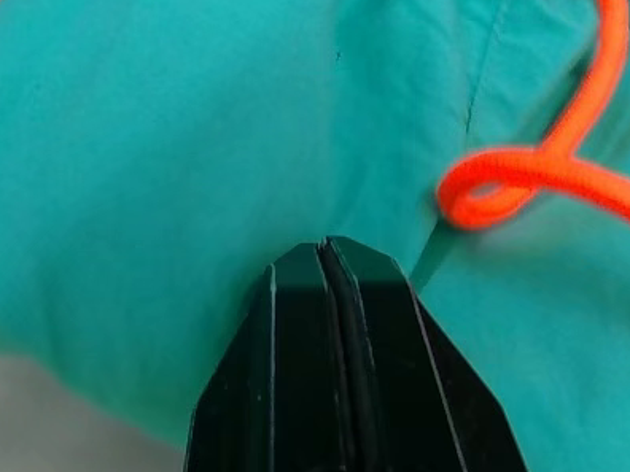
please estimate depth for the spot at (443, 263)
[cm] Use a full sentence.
The estimated depth of the spot at (443, 263) from the camera is 10.3 cm.
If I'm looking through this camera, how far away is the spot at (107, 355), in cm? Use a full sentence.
From the lens, the spot at (107, 355) is about 8.9 cm away.
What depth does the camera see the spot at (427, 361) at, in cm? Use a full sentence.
In camera coordinates, the spot at (427, 361) has a depth of 6.7 cm.
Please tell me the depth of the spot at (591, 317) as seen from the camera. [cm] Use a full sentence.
Looking through the camera, the spot at (591, 317) is about 10.0 cm away.
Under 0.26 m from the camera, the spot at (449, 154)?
Yes.
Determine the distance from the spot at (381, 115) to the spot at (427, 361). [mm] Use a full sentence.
The estimated distance from the spot at (427, 361) to the spot at (381, 115) is 53 mm.
